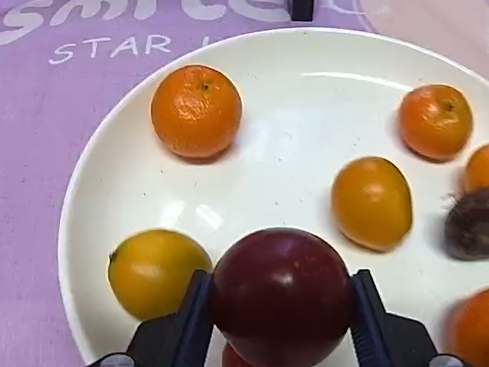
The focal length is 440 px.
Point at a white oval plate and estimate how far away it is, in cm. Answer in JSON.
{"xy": [320, 91], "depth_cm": 25.8}
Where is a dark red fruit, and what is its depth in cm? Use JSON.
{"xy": [280, 286], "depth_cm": 9.9}
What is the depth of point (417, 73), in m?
0.259
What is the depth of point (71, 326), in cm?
14.0
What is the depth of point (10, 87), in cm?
25.3
